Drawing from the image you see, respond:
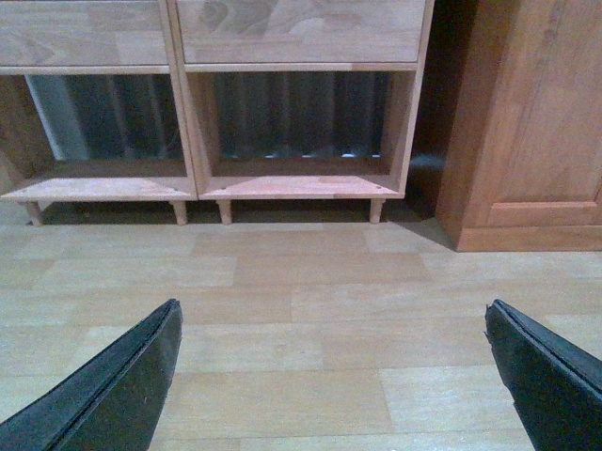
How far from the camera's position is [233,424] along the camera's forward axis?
0.630 m

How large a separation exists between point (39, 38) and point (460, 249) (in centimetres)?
117.4

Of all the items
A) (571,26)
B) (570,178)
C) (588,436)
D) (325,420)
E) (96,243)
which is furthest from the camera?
(96,243)

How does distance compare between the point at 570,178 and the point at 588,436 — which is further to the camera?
the point at 570,178

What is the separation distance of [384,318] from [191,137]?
2.225 ft

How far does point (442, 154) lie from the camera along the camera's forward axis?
108.0cm

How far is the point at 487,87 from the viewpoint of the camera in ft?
2.774

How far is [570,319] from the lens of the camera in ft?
2.669

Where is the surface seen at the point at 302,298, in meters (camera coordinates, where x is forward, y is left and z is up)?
(0.900, -0.004, -0.164)

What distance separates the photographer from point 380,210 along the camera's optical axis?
116.0 cm

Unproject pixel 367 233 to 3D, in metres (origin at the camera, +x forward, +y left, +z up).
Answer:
(1.131, -0.200, -0.011)

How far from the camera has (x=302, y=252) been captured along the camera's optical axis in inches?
41.71

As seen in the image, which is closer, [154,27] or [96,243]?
[154,27]

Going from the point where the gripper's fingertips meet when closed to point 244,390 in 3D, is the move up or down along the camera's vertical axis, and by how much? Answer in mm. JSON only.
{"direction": "down", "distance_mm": 274}

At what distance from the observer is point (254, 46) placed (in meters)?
0.871

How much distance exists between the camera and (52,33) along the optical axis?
2.792 feet

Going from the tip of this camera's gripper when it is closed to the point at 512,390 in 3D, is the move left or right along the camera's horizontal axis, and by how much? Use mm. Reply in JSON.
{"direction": "right", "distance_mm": 43}

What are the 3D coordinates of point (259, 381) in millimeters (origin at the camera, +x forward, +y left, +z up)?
(705, 79, -286)

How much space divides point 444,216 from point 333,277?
15.79 inches

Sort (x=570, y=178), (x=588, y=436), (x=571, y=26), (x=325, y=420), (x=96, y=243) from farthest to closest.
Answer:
(x=96, y=243)
(x=570, y=178)
(x=571, y=26)
(x=325, y=420)
(x=588, y=436)

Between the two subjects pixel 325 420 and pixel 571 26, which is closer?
pixel 325 420

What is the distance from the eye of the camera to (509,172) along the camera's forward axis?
0.907m

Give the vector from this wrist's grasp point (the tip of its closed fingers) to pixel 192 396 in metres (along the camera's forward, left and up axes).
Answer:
(0.577, 0.205, -0.280)

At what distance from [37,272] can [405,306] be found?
0.956 metres

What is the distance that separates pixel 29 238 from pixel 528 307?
138.6 cm

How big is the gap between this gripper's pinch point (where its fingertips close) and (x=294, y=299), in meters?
0.813

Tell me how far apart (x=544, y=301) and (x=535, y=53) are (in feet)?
1.809
